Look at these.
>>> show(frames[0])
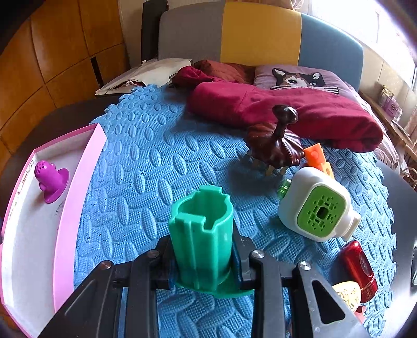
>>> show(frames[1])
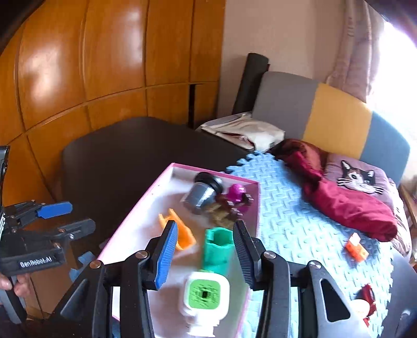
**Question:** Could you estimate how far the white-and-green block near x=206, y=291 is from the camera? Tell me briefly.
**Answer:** Close to 5.4 inches.

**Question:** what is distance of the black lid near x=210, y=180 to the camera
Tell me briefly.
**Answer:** Depth: 10.5 inches.

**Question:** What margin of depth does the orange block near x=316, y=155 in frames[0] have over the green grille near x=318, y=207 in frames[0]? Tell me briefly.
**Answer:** Roughly 1.4 inches.

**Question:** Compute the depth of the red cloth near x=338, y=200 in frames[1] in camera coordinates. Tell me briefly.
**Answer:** Roughly 10.8 inches.

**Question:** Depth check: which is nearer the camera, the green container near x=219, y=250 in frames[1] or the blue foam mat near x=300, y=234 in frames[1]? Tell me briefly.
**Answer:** The green container is closest.

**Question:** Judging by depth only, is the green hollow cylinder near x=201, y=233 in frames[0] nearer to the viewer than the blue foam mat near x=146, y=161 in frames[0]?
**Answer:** yes

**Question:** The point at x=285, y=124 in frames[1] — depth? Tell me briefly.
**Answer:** About 33.5 inches.

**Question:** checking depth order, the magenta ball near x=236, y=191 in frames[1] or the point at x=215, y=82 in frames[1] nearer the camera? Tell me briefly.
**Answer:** The magenta ball near x=236, y=191 in frames[1] is closer to the camera.

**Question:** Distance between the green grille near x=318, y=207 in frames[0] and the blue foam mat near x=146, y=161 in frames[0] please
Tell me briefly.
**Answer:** Roughly 6.8 inches.

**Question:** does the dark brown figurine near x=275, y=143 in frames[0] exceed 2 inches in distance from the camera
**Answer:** yes

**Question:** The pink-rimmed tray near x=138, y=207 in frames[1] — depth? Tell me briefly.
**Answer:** That's 9.5 inches.

